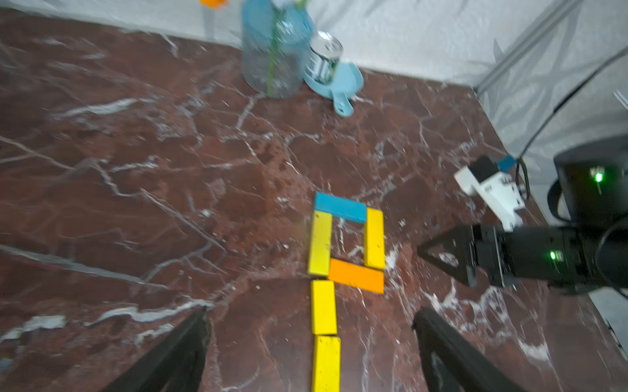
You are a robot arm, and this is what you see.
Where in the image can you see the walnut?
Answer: Not visible.
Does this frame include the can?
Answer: Yes.
